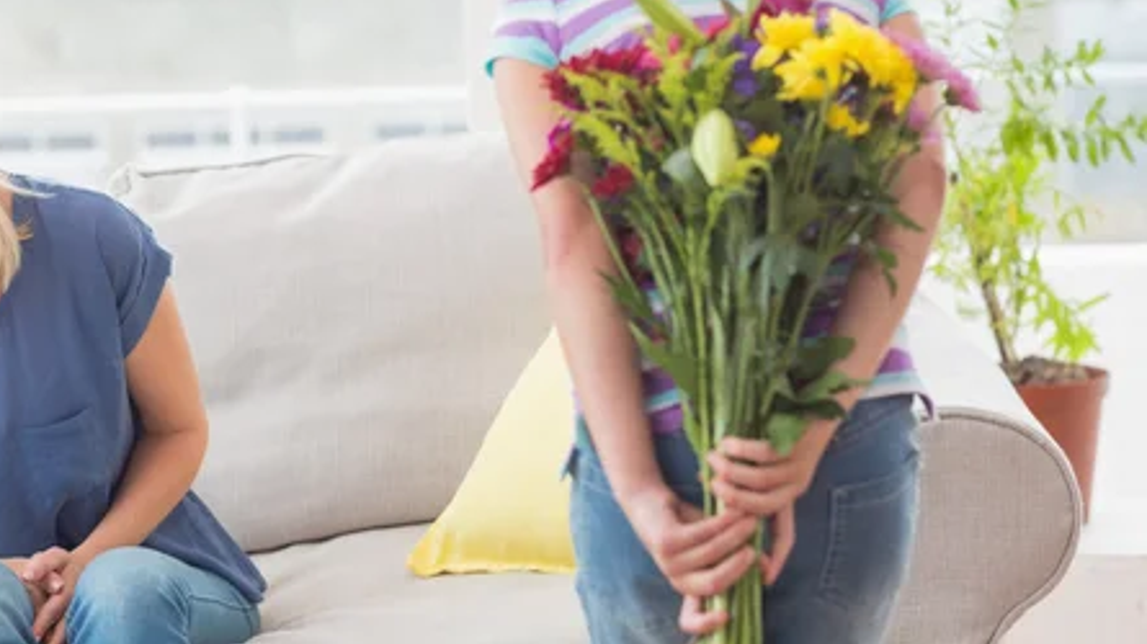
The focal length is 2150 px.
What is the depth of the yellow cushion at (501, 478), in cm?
256.1
